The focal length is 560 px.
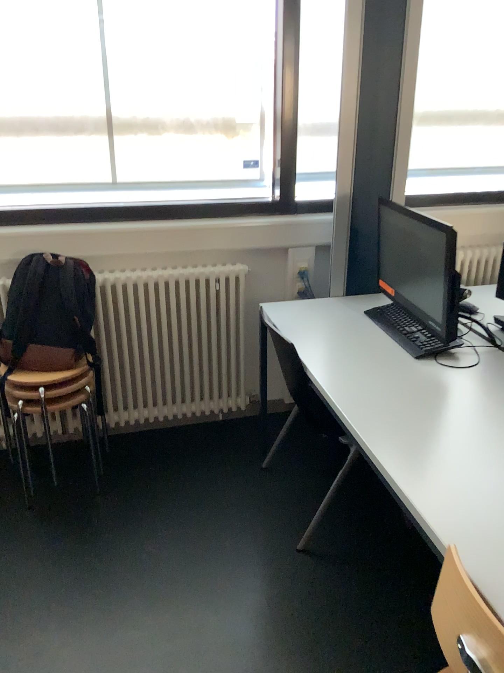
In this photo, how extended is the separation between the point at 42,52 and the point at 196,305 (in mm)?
1243

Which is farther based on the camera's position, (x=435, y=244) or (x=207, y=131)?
(x=207, y=131)

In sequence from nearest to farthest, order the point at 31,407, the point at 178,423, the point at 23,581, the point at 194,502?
the point at 23,581
the point at 31,407
the point at 194,502
the point at 178,423

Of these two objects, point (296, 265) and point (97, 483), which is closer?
point (97, 483)

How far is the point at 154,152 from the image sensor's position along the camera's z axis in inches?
102

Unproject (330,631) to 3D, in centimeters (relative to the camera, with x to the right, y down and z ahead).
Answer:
(25, 94, 175)

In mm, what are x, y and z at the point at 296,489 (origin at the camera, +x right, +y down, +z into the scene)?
(197, 687, 2412)

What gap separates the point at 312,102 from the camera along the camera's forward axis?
283cm

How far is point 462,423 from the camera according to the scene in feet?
4.99

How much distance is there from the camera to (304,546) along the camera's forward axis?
2.08 m

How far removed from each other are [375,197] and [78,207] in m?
1.30

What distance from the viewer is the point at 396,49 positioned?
2.19 meters

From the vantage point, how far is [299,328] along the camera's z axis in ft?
7.11

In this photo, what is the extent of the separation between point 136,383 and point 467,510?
5.86 feet

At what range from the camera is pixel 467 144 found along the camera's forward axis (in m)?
2.94

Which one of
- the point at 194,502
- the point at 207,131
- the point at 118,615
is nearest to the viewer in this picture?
the point at 118,615

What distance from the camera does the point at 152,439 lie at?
274 centimetres

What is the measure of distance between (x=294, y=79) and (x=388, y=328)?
55.6 inches

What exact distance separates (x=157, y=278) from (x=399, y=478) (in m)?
1.52

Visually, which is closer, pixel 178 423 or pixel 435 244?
pixel 435 244

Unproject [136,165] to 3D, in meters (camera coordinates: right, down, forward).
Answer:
(-0.53, -0.75, 2.58)

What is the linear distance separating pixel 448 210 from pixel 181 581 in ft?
6.91

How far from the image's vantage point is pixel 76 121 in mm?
2447
